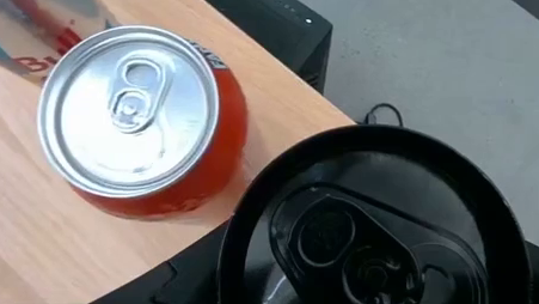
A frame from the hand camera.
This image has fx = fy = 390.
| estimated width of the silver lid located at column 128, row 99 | 54 mm |
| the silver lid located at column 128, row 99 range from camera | 121 mm |
